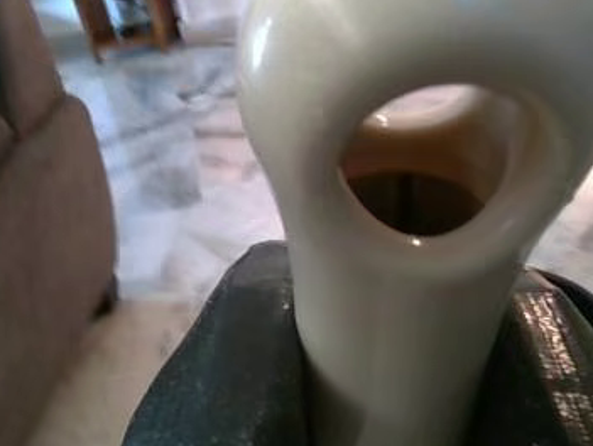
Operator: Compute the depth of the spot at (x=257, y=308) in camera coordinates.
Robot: 2.8 inches
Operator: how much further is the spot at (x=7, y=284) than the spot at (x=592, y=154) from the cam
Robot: 34.6 inches
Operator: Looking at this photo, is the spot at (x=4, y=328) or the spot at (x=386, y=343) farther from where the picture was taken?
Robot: The spot at (x=4, y=328)
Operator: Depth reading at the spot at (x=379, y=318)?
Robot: 2.4 inches
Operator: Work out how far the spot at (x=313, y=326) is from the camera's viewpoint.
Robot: 2.6 inches
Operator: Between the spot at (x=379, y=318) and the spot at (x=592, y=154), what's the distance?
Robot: 1.2 inches
